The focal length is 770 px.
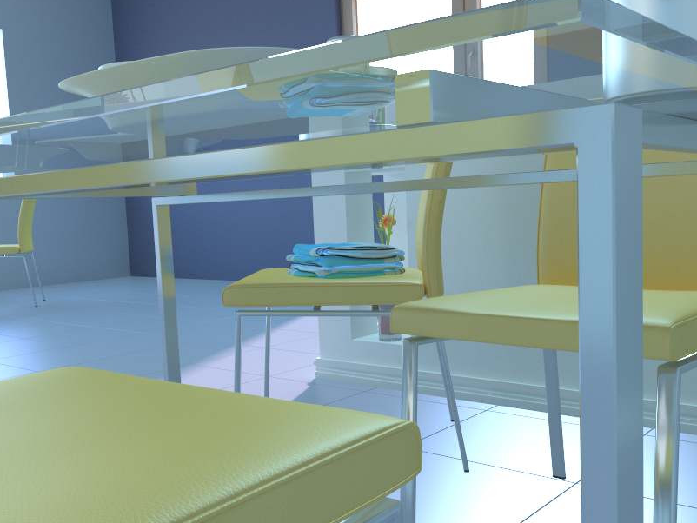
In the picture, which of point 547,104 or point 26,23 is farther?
point 26,23

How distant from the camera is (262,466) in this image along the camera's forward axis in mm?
412

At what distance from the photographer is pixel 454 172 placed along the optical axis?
200 centimetres

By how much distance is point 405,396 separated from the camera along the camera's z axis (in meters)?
1.09

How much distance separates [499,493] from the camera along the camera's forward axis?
1.36 m

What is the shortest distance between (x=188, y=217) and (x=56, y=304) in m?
1.64

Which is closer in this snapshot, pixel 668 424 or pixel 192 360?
pixel 668 424

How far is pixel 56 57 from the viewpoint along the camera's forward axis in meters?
6.22

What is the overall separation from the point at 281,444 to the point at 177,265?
6.03m

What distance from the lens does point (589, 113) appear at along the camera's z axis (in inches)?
12.0

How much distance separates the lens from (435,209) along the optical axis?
1.45m

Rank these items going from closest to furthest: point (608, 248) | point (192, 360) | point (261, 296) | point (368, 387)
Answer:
point (608, 248)
point (261, 296)
point (368, 387)
point (192, 360)

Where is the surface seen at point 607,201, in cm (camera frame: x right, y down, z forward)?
(10, -2, 30)

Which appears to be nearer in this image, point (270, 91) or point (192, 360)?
point (270, 91)

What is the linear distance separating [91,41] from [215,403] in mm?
6536

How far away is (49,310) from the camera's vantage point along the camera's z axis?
445cm

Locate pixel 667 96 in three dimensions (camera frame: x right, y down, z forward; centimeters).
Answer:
(20, -10, 49)

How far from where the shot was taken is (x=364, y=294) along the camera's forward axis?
4.79 ft

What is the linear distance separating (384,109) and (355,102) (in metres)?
0.04

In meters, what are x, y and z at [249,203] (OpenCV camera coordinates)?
(-0.73, -0.43, 5.71)

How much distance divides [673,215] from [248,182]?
4.69 metres

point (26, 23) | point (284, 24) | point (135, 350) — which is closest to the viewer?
point (135, 350)

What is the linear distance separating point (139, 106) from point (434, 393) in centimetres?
174
